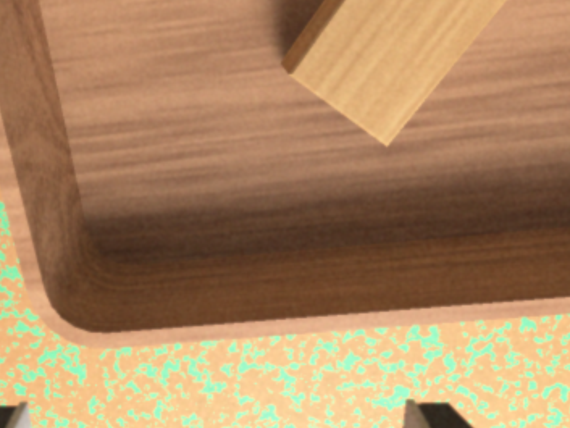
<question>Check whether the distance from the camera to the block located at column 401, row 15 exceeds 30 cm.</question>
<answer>no</answer>
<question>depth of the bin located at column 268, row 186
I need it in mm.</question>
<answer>212 mm</answer>
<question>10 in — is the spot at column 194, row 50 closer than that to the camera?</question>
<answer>yes</answer>
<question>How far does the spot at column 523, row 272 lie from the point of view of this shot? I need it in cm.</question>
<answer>19.4 cm</answer>
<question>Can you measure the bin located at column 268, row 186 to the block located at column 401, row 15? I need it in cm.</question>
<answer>7.8 cm</answer>
